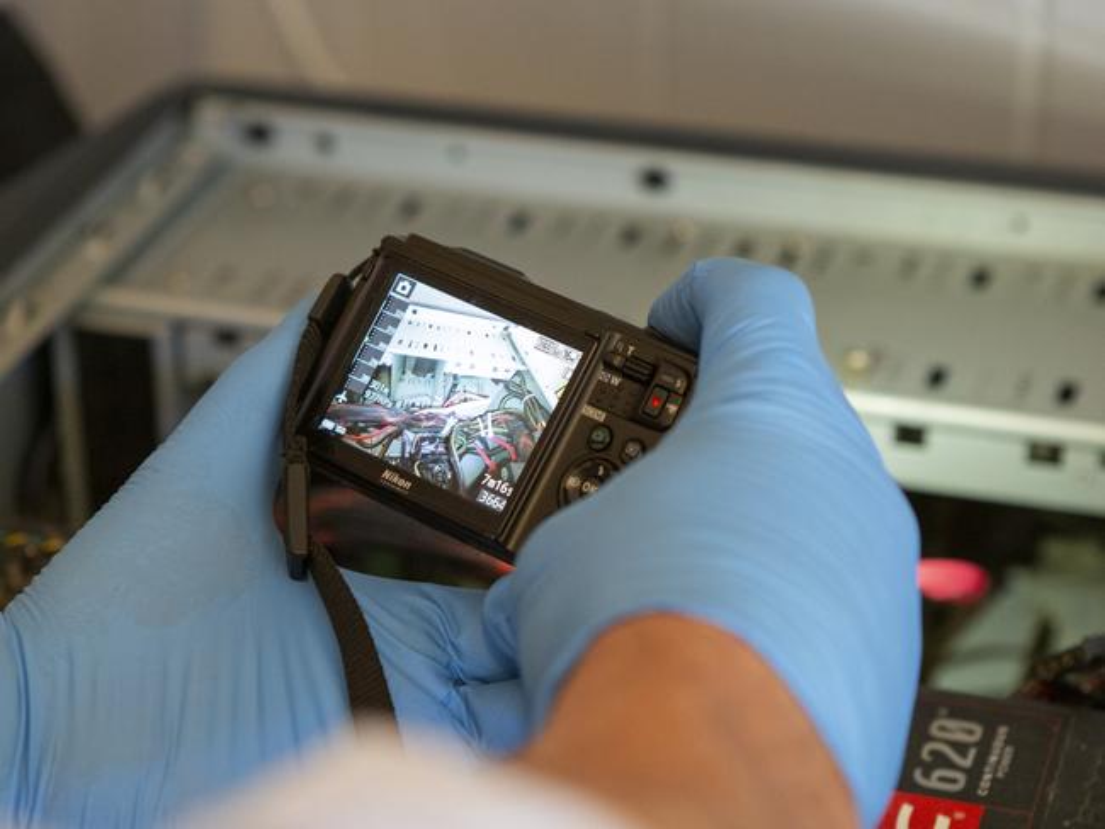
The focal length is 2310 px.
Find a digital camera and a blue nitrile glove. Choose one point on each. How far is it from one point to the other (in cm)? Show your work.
Digital camera: at (476, 393), depth ~ 67.6 cm
Blue nitrile glove: at (743, 530), depth ~ 55.3 cm
Gap across the image ~ 7.6 cm
Depth gap = 67.6 - 55.3 = 12.3 cm
Distance = sqrt(gap across the image**2 + depth gap**2) = sqrt(7.6**2 + 12.3**2) = 14.5 cm
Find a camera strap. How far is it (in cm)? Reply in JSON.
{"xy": [305, 542], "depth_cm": 66.5}
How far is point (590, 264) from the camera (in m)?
0.928
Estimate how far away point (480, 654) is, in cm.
67.4
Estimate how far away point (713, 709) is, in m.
0.504
